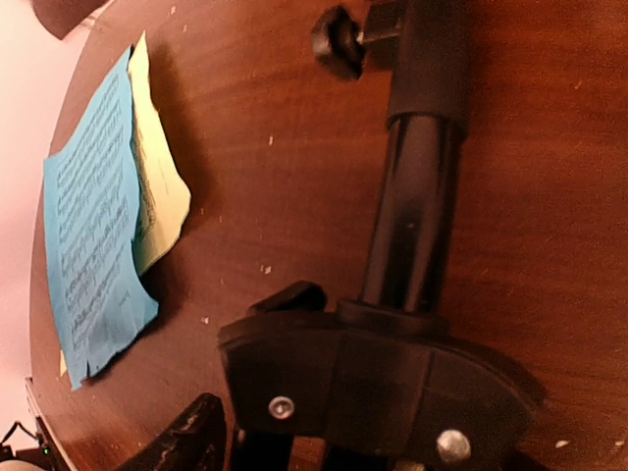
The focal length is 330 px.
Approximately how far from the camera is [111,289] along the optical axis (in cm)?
19.1

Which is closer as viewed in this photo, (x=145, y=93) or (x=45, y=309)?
(x=145, y=93)

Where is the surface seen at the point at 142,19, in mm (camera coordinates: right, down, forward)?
(-192, -234, 277)

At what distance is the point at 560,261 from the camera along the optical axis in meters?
0.08

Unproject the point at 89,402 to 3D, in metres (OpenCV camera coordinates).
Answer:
(-0.218, 0.162, 0.237)

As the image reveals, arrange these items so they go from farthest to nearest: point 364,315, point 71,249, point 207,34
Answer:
point 71,249 > point 207,34 > point 364,315

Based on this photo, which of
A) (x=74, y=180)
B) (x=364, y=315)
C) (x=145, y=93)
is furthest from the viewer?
(x=74, y=180)

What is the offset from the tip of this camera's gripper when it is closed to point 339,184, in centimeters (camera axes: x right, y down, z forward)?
(0.6, -7.3, 3.4)

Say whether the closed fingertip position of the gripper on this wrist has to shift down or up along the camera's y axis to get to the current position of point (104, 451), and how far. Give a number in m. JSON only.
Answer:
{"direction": "down", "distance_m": 0.151}

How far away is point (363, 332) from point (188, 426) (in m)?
0.05

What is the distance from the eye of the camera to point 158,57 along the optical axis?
229 millimetres

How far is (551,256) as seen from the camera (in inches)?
3.31

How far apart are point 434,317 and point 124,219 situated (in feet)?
0.70

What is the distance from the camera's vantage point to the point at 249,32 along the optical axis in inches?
6.67

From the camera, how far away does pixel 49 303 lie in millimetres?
324

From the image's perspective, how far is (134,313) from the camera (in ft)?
0.58

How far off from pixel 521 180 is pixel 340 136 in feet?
0.23

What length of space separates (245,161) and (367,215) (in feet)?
0.23

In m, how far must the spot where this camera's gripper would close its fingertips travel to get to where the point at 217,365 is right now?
0.08

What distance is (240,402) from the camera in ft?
0.22

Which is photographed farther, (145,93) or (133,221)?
(145,93)

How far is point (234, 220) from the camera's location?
0.501ft

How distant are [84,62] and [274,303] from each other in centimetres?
55.2

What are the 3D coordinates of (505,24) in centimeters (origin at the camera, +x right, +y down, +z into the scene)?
(7.1, -8.0, 9.6)

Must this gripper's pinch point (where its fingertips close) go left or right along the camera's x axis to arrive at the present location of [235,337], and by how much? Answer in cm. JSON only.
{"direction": "left", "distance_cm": 2.0}

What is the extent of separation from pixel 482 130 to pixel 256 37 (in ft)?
0.44

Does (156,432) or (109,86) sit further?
(109,86)
